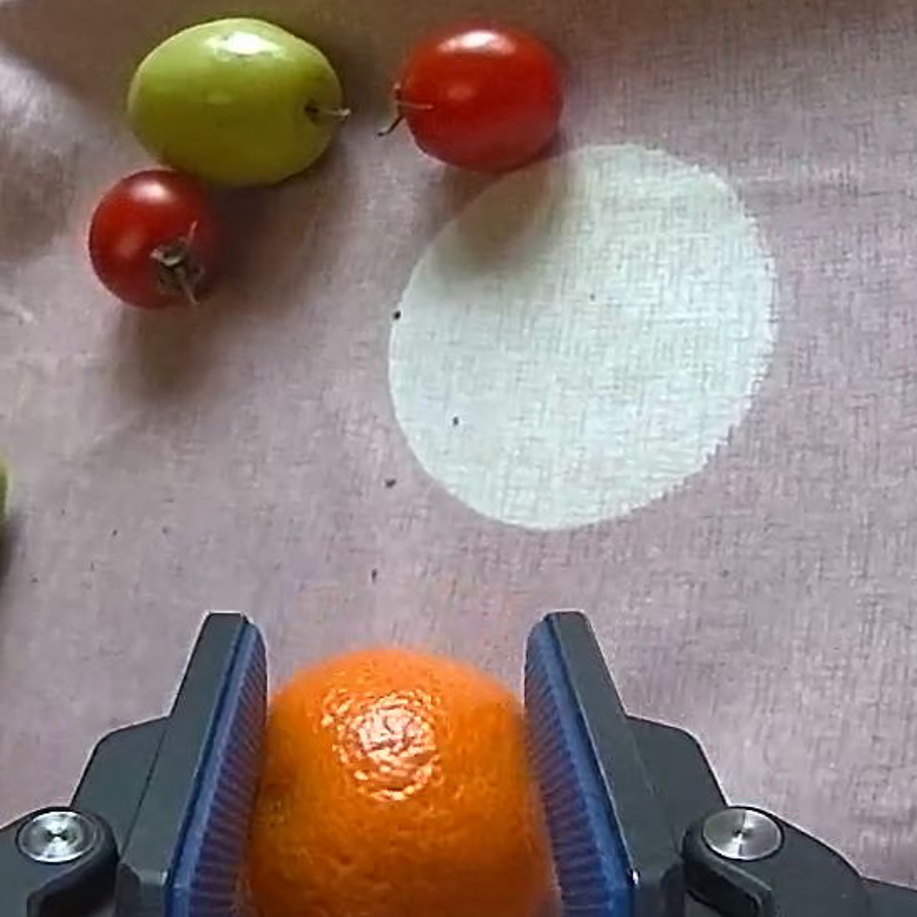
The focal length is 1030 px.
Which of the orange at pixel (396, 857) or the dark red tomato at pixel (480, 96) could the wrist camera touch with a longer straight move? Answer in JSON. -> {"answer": "the dark red tomato"}
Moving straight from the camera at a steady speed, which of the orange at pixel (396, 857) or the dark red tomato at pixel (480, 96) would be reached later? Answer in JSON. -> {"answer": "the dark red tomato"}
